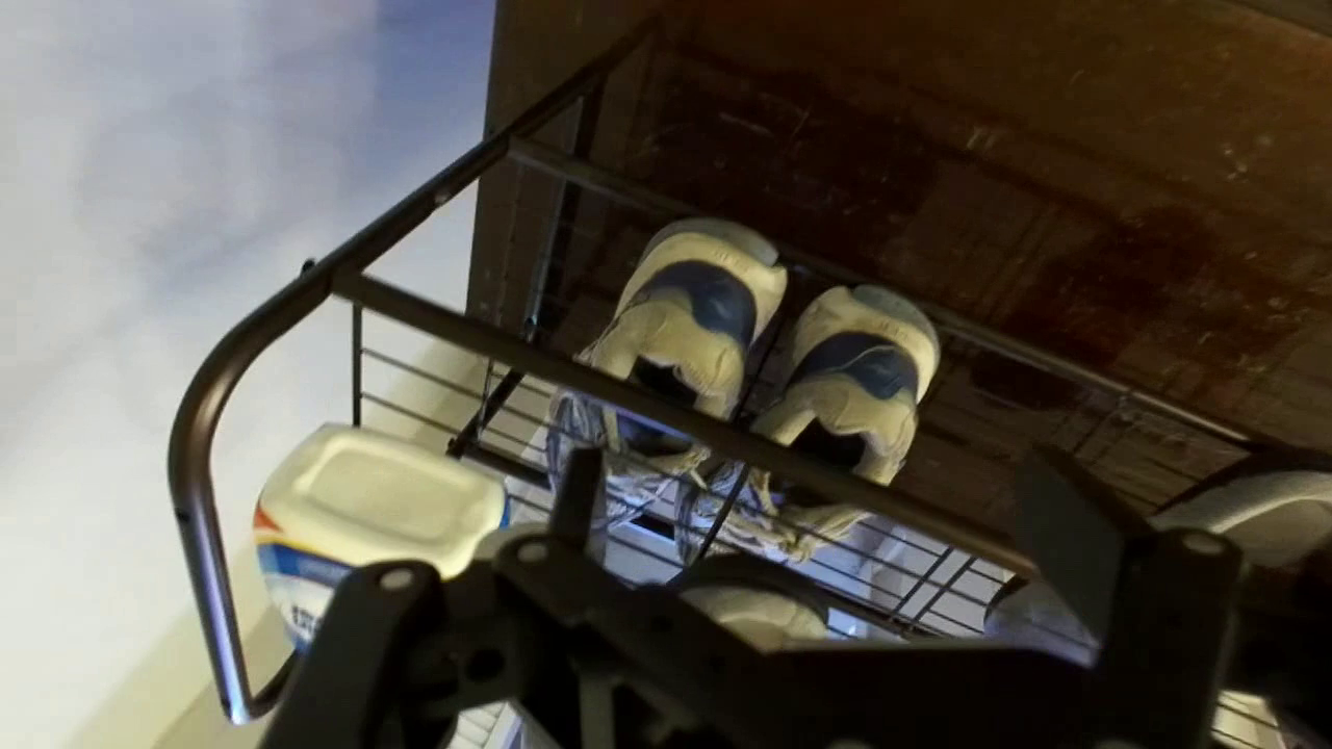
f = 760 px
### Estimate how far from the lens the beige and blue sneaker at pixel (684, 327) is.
43.1 cm

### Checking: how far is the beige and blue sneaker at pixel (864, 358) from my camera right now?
45.7 cm

